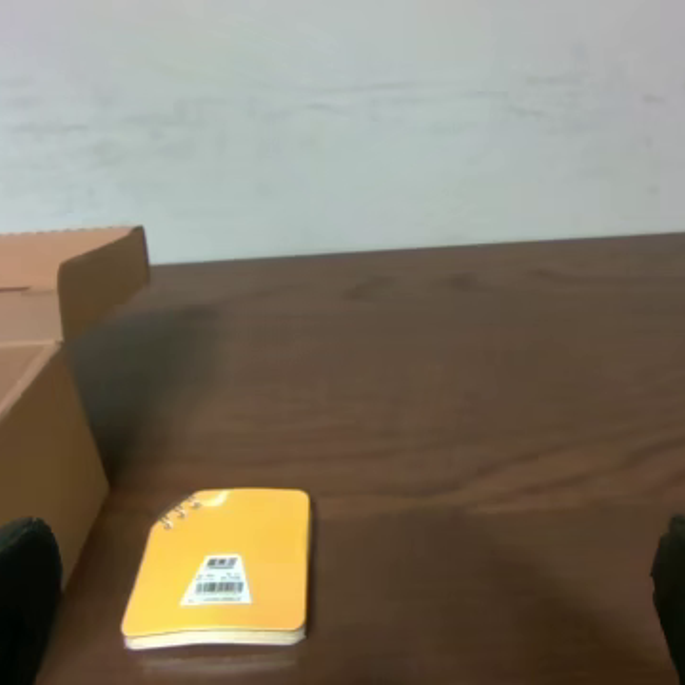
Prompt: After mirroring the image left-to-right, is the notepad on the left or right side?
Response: right

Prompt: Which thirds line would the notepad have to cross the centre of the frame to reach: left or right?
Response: right

